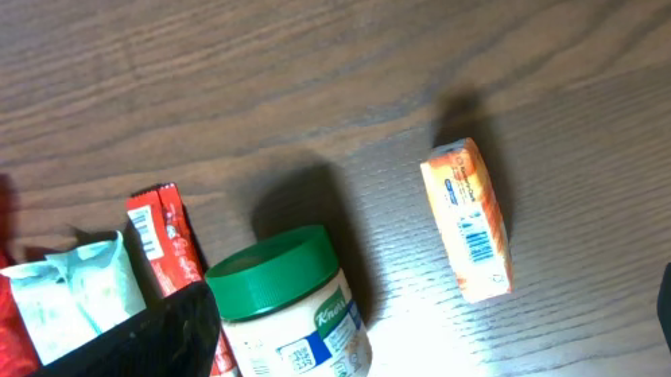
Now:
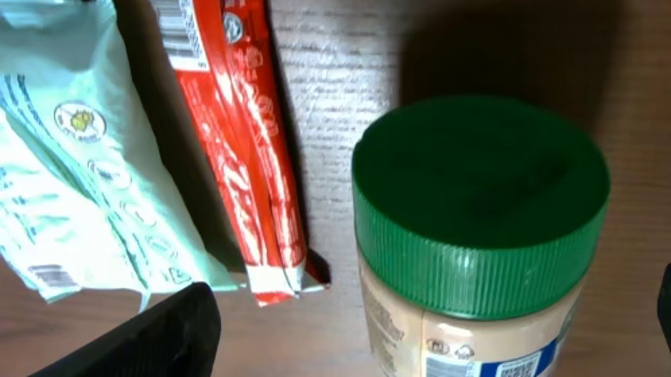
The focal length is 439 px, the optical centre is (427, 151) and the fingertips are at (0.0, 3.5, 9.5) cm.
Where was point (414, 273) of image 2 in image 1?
[235, 300]
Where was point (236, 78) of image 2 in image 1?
[175, 255]
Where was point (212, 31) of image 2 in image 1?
[162, 236]
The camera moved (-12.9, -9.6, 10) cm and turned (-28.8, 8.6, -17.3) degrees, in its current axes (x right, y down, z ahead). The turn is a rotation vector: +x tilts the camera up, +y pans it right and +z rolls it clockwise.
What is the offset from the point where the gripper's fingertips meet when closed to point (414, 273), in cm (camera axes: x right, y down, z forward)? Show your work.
Match in image 1: (235, 300)
Lens distortion: small
With the camera's turn undone = (235, 300) rotated by (28.8, -8.6, 17.3) degrees = (147, -1)
Parallax in y = -1 - 273 = -274 px
Pixels from centre = -1 - 151 = -152 px
Depth = (focal length * move down - pixels from centre * move ahead) / parallax = (439 * (-9.6) - (-152) * 10) / (-274) = (-4214.4 - (-1520)) / (-274) = -2694.4 / (-274) = 9.8 cm
Right of the camera = (x - centre x) * depth / focal length = (414 - 427) * 9.8 / 439 = -0.3 cm
Down from the camera = (y - centre y) * depth / focal length = (273 - 151) * 9.8 / 439 = 2.7 cm
From the fingertips = (right, down, depth) - fingertips = (-0.3, 2.7, 9.8) - (0.0, 3.5, 9.5) = (-0.3, -0.8, 0.3) cm
Between the fingers? maybe
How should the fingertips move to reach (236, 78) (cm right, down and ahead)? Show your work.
Match in image 1: (175, 255)
Lens distortion: small
With the camera's turn undone = (175, 255) rotated by (28.8, -8.6, 17.3) degrees = (73, -76)
Parallax in x = 73 - 236 = -163 px
Pixels from centre = 73 - 427 = -354 px
Depth = (focal length * move right - pixels from centre * move ahead) / parallax = (439 * (-12.9) - (-354) * 10) / (-163) = (-5663.1 - (-3540)) / (-163) = -2123.1 / (-163) = 13.0 cm
Right of the camera = (x - centre x) * depth / focal length = (236 - 427) * 13.0 / 439 = -5.7 cm
Down from the camera = (y - centre y) * depth / focal length = (78 - 151) * 13.0 / 439 = -2.2 cm
From the fingertips = (right, down, depth) - fingertips = (-5.7, -2.2, 13.0) - (0.0, 3.5, 9.5) = (-5.7, -5.7, 3.5) cm
Between the fingers? no
